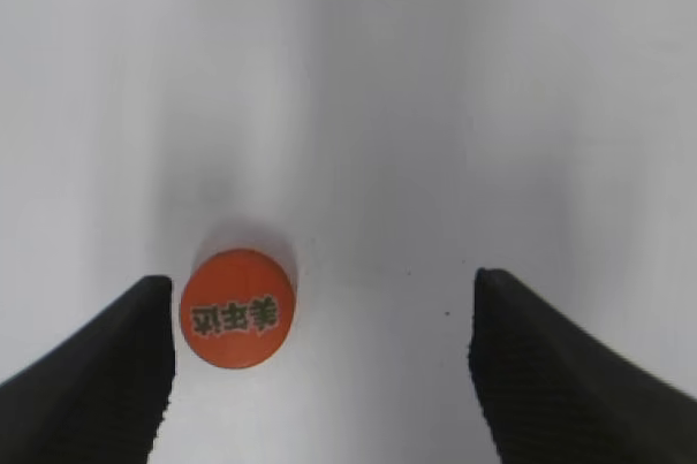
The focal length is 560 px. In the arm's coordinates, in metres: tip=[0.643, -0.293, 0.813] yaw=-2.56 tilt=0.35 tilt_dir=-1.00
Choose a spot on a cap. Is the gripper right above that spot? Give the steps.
Cap: at (237, 307)
Spot straight below the gripper: (323, 285)
Offset right in the picture ~ -0.021 m
Offset up in the picture ~ -0.002 m
Picture right, in the arm's axes = (cos(yaw), sin(yaw)) = (cos(-2.56), sin(-2.56)) = (-0.836, -0.549)
Picture up, in the arm's axes = (-sin(yaw), cos(yaw)) = (0.549, -0.836)
Move = offset right * picture right + offset up * picture up = -0.021 * (-0.836, -0.549) + (-0.002) * (0.549, -0.836) = (0.016, 0.013) m
Goal = tip + move = (0.643, -0.293) + (0.016, 0.013) = (0.659, -0.280) m
Length of the move = sqrt(0.016**2 + 0.013**2) = 0.021 m
Lined up (within 0.02 m)? 0.021 >= 0.02, so no
